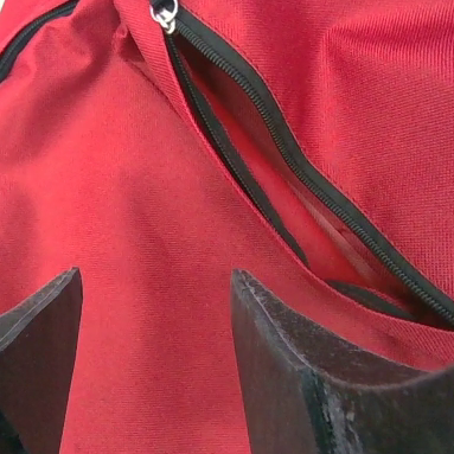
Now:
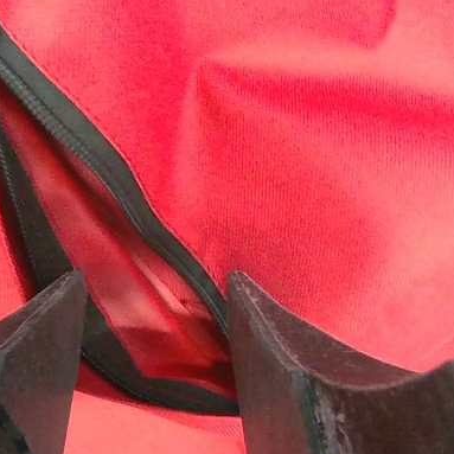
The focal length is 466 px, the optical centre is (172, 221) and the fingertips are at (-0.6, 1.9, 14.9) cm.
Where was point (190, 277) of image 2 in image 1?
[331, 203]
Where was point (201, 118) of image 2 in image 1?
[329, 67]
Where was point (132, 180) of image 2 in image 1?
[267, 98]
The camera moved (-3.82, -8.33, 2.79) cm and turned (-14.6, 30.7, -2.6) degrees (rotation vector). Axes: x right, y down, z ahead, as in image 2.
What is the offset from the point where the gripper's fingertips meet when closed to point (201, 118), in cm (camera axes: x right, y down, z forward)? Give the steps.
Match in image 1: (329, 67)
Lens distortion: small
Corrected for the turn = (329, 67) rotated by (14.6, -30.7, 2.6) degrees = (85, -71)
Shift in y = -71 − 118 = -189 px
Pixels from centre = -71 − 221 = -292 px
Depth = (focal length × move down − pixels from centre × move ahead) ÷ shift = (466 × (-8.33) − (-292) × 2.79) ÷ (-189) = (-3881.78 − (-814.68)) ÷ (-189) = -3067.1 ÷ (-189) = 16.2 cm
Right of the camera = (x − centre x) × depth ÷ focal length = (201 − 172) × 16.2 ÷ 466 = 1.0 cm
Down from the camera = (y − centre y) × depth ÷ focal length = (118 − 221) × 16.2 ÷ 466 = -3.6 cm
Offset = (right, down, depth) − fingertips = (1.0, -3.6, 16.2) − (-0.6, 1.9, 14.9) = (1.6, -5.5, 1.3) cm
Between the fingers? no
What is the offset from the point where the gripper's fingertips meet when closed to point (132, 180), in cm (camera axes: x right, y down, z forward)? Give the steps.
Match in image 1: (267, 98)
Lens distortion: small
Corrected for the turn = (267, 98) rotated by (14.6, -30.7, 2.6) degrees = (14, -52)
Shift in y = -52 − 180 = -232 px
Pixels from centre = -52 − 221 = -273 px
Depth = (focal length × move down − pixels from centre × move ahead) ÷ shift = (466 × (-8.33) − (-273) × 2.79) ÷ (-232) = (-3881.78 − (-761.67)) ÷ (-232) = -3120.11 ÷ (-232) = 13.4 cm
Right of the camera = (x − centre x) × depth ÷ focal length = (132 − 172) × 13.4 ÷ 466 = -1.2 cm
Down from the camera = (y − centre y) × depth ÷ focal length = (180 − 221) × 13.4 ÷ 466 = -1.2 cm
Offset = (right, down, depth) − fingertips = (-1.2, -1.2, 13.4) − (-0.6, 1.9, 14.9) = (-0.6, -3.1, -1.5) cm
Between the fingers? no
